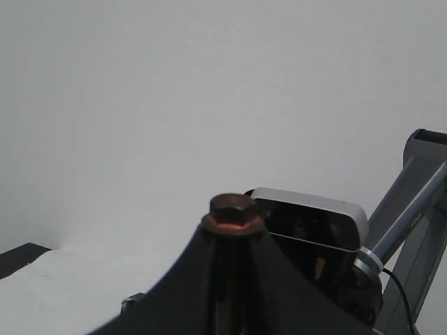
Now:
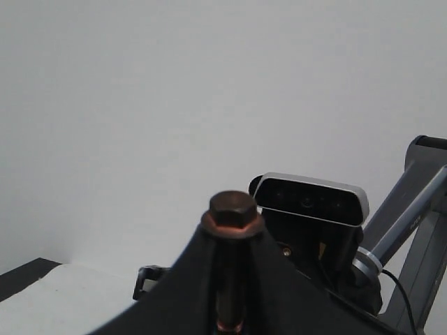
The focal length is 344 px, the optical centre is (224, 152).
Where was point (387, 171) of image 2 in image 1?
[384, 166]
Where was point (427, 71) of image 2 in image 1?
[429, 66]
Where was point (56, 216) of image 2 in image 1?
[48, 201]
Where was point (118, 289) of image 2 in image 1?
[108, 277]
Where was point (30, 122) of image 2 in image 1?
[22, 104]
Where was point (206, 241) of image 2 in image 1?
on the gripper
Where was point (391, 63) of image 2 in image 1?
[393, 56]
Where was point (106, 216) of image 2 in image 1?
[98, 202]
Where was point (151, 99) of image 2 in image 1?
[148, 85]
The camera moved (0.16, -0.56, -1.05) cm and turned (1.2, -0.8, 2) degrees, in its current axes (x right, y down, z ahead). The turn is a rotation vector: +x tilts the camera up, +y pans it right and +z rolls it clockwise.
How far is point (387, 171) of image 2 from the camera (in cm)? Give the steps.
In image 1: (384, 166)
Lens distortion: small
With the camera's turn undone = (384, 166) rotated by (-1.2, 0.8, -2) degrees = (391, 168)
Shift in x = 391 − 387 = 4 px, too small to triangulate
Depth ≈ 61.9 cm
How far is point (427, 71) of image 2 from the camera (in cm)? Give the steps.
In image 1: (429, 66)
Lens distortion: small
With the camera's turn undone = (429, 66) rotated by (-1.2, 0.8, -2) degrees = (431, 66)
Shift in y = 66 − 71 = -5 px, too small to triangulate
Depth ≈ 57.3 cm
